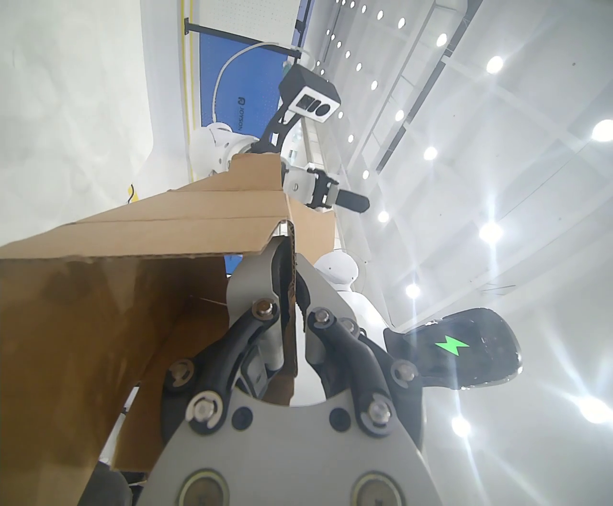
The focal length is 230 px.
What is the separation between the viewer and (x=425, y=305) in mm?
4414

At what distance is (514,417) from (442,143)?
4.471 metres

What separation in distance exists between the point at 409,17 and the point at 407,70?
104.3cm

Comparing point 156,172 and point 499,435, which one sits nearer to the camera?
point 156,172

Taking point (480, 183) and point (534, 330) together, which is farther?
point (480, 183)

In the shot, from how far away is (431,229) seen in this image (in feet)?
14.278

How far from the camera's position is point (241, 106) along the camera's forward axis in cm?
272.3

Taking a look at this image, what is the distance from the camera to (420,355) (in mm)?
519

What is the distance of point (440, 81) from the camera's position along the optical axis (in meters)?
4.056

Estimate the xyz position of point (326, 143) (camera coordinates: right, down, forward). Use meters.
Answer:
(1.026, -3.497, 7.001)

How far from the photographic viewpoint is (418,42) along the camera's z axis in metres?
4.271

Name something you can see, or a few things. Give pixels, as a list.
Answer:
- carton (143, 269)

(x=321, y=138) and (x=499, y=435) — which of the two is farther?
(x=321, y=138)

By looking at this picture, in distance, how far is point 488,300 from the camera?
3447 millimetres

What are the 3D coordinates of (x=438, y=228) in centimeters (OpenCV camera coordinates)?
(272.2, -53.9, 422.0)

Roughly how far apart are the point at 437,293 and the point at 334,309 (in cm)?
496.1

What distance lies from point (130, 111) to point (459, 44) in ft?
18.494

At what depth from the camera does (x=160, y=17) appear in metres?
1.613
